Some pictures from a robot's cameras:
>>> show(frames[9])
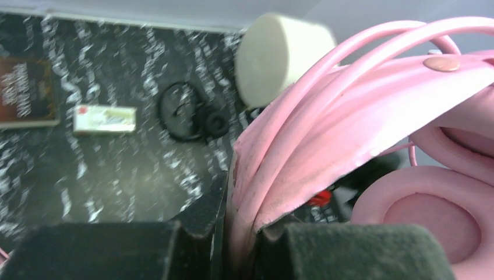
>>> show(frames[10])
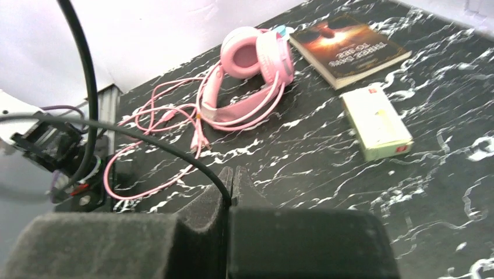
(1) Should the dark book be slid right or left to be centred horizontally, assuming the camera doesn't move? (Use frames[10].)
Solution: left
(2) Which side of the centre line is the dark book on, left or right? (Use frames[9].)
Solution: left
